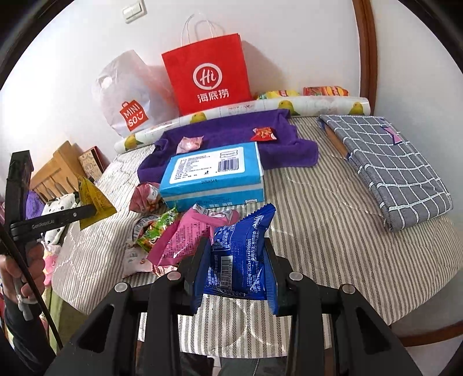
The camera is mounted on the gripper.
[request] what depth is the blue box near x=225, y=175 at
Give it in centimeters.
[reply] 24.0 centimeters.
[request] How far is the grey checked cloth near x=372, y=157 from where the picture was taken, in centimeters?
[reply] 24.8 centimeters.
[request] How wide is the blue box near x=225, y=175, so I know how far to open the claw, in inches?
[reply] 3.8 inches.
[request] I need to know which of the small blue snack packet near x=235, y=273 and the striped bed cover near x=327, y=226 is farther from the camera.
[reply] The striped bed cover.
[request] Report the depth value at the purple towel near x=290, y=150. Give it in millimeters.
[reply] 300 millimeters.
